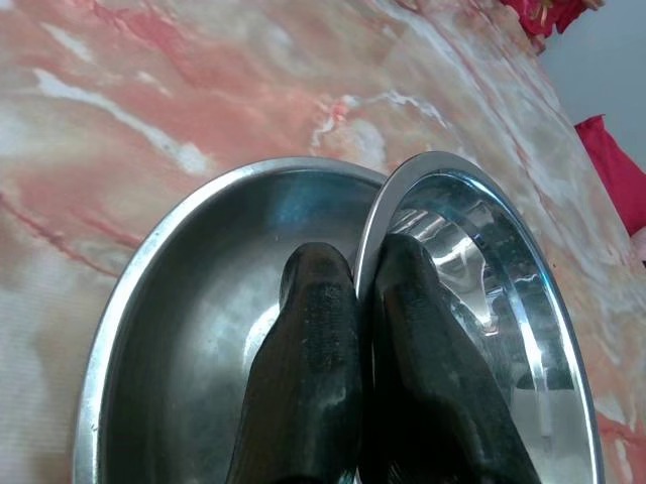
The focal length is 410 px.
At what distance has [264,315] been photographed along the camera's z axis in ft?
0.502

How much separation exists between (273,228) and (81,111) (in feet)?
0.295

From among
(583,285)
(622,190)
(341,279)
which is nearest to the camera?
(341,279)

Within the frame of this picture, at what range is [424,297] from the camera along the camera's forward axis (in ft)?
0.237

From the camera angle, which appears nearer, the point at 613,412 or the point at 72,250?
the point at 72,250

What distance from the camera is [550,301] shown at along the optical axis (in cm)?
18.1

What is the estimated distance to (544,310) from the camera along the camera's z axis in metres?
0.183

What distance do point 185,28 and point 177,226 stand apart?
0.152m

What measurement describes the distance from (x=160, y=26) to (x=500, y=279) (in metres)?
0.213

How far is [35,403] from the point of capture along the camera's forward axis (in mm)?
109

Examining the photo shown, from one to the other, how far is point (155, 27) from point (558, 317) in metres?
0.242

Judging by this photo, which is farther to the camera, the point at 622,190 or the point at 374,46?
the point at 622,190

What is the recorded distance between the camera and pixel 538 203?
1.220ft

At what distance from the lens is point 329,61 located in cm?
28.9

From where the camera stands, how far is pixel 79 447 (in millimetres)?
89

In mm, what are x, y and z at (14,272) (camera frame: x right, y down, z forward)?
(-93, 9, 122)

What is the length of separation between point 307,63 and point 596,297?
11.89 inches

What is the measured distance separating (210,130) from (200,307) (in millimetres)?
95

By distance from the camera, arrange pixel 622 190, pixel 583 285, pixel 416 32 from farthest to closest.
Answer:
1. pixel 622 190
2. pixel 416 32
3. pixel 583 285

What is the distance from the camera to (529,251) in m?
0.176

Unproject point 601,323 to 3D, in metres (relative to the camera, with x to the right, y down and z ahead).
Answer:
(0.222, 0.064, 0.324)

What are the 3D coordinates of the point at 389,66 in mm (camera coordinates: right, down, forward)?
(54, -149, 339)

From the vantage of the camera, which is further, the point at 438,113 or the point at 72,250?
the point at 438,113
